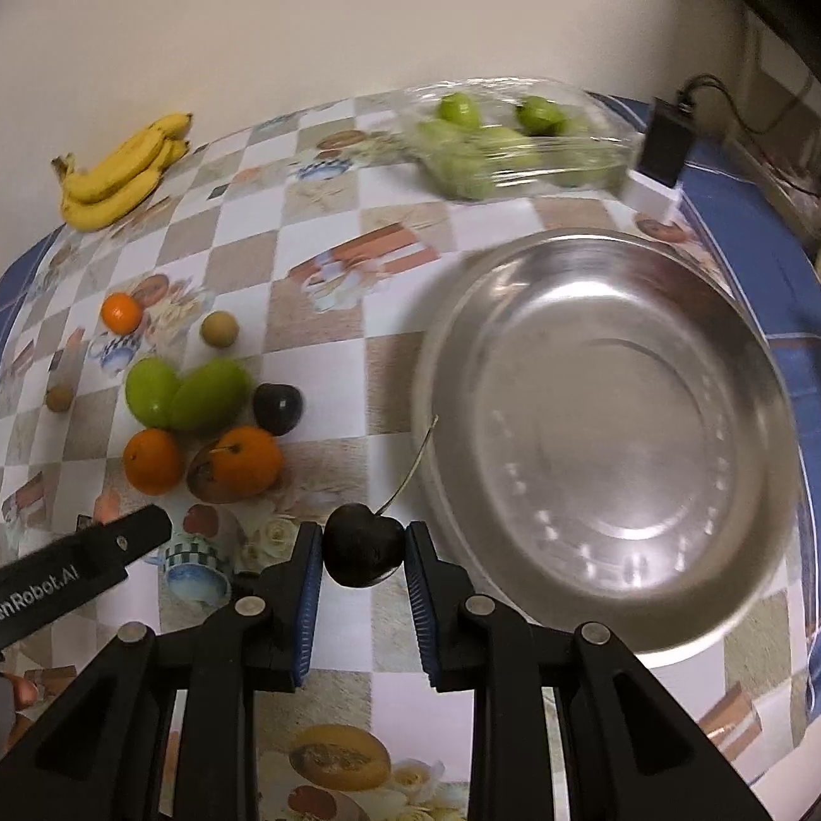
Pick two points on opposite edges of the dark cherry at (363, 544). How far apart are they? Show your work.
Actual size ≈ 2.7 cm
Edges: (363, 504), (363, 588)
Size in the image = 588 − 504 = 84 px
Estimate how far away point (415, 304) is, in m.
0.225
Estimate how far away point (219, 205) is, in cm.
31.2
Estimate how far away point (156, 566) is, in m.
0.207
